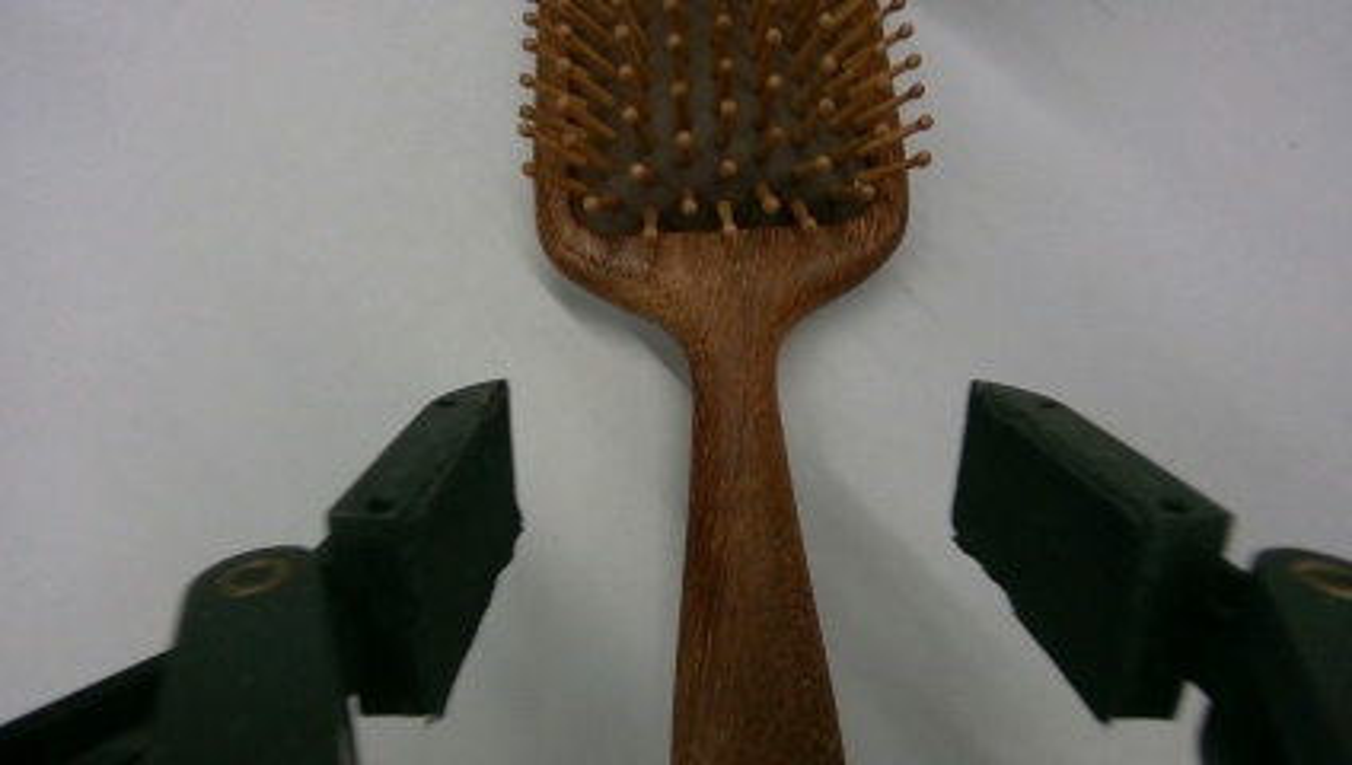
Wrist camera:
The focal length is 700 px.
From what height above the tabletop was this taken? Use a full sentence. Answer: The camera is 14.9 cm above the tabletop.
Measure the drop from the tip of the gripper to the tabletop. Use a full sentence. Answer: To bring its tips level with the tabletop, the hand must descend 4.0 cm.
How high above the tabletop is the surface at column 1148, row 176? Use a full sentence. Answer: Measured up from the tabletop, the surface at column 1148, row 176 is at 0.0 cm.
